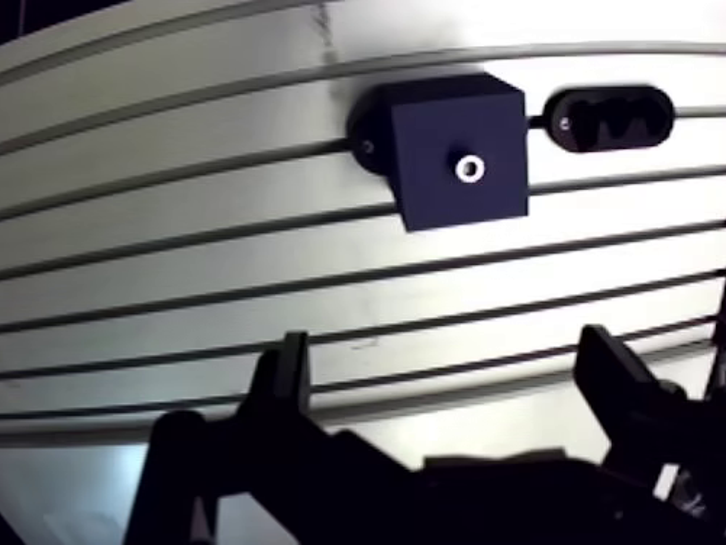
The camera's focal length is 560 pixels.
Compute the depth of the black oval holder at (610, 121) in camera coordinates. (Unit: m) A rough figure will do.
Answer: 0.33m.
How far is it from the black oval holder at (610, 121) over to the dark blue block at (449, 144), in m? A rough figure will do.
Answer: 0.12m.
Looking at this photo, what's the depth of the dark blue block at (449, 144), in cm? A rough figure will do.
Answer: 29cm.
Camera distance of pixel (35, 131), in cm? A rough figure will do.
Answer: 33cm.
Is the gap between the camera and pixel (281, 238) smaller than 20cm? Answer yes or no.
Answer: No.
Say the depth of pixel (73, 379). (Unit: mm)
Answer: 438mm.
